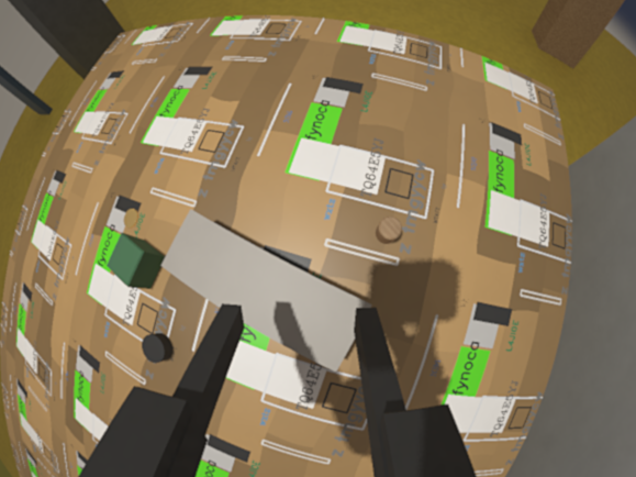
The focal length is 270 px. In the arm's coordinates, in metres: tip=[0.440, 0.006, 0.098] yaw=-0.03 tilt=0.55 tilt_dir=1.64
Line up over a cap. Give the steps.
Cap: pixel (157, 347)
Spot straight below the gripper: (310, 310)
Error right in the image ≈ -0.149 m
Error up in the image ≈ -0.051 m
Image right, in the arm's axes = (cos(yaw), sin(yaw)) = (cos(-0.03), sin(-0.03)) = (1.000, -0.030)
Image up, in the arm's axes = (-sin(yaw), cos(yaw)) = (0.030, 1.000)
Move = error right × image right + error up × image up = -0.149 × (1.000, -0.030) + (-0.051) × (0.030, 1.000) = (-0.151, -0.047) m
Target = tip + move = (0.440, 0.006) + (-0.151, -0.047) = (0.289, -0.041) m
Distance to move = √((-0.151)² + (-0.047)²) = 0.158 m
Already lined up (within 0.02 m)? 0.158 ≥ 0.02, so no
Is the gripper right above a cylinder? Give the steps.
Cylinder: pixel (388, 230)
Spot straight below the gripper: (310, 310)
Error right in the image ≈ 0.060 m
Error up in the image ≈ 0.061 m
Image right, in the arm's axes = (cos(yaw), sin(yaw)) = (cos(-0.03), sin(-0.03)) = (1.000, -0.030)
Image up, in the arm's axes = (-sin(yaw), cos(yaw)) = (0.030, 1.000)
Move = error right × image right + error up × image up = 0.060 × (1.000, -0.030) + 0.061 × (0.030, 1.000) = (0.062, 0.059) m
Target = tip + move = (0.440, 0.006) + (0.062, 0.059) = (0.502, 0.065) m
Distance to move = √(0.062² + 0.059²) = 0.086 m
Lined up (within 0.02 m)? 0.086 ≥ 0.02, so no
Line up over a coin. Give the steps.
Coin: pixel (131, 218)
Spot straight below the gripper: (310, 310)
Error right in the image ≈ -0.211 m
Error up in the image ≈ 0.081 m
Image right, in the arm's axes = (cos(yaw), sin(yaw)) = (cos(-0.03), sin(-0.03)) = (1.000, -0.030)
Image up, in the arm's axes = (-sin(yaw), cos(yaw)) = (0.030, 1.000)
Move = error right × image right + error up × image up = -0.211 × (1.000, -0.030) + 0.081 × (0.030, 1.000) = (-0.209, 0.087) m
Target = tip + move = (0.440, 0.006) + (-0.209, 0.087) = (0.231, 0.093) m
Distance to move = √((-0.209)² + 0.087²) = 0.226 m
Already lined up (within 0.02 m)? 0.226 ≥ 0.02, so no
